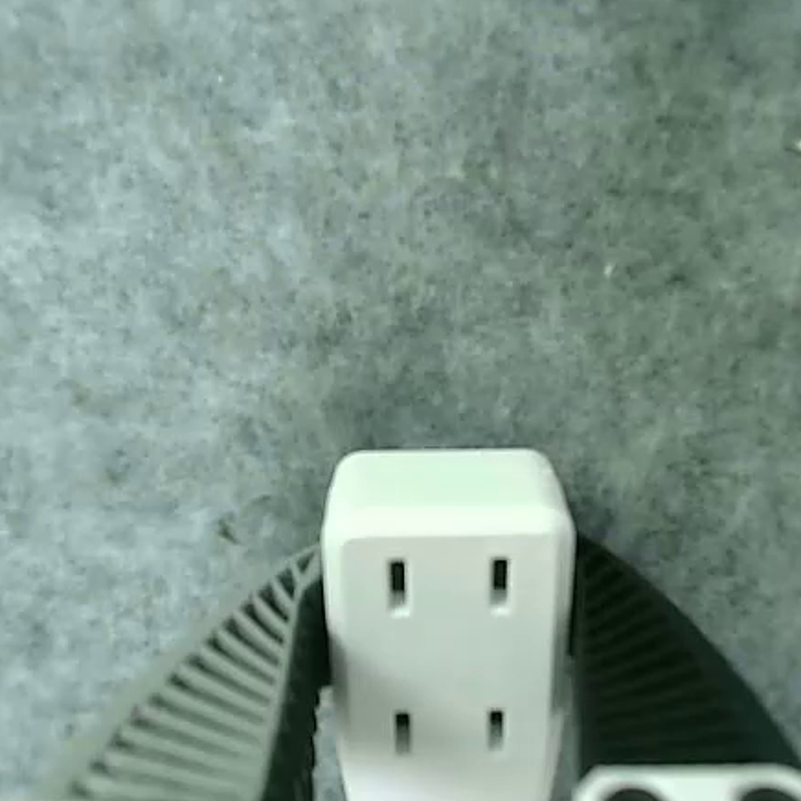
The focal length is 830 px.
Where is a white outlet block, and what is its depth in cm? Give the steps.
Pixel: (447, 542)
Opposite edges: (331, 643), (564, 643)
Span in the image = 564 - 331 = 233 px
Real span ≈ 2.9 cm
Depth = focal length * real span / span in the image = 830 * 2.9 / 233 = 10.3 cm
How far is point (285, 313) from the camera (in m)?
0.12
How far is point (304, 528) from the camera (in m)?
0.12
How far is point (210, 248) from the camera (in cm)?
11.4
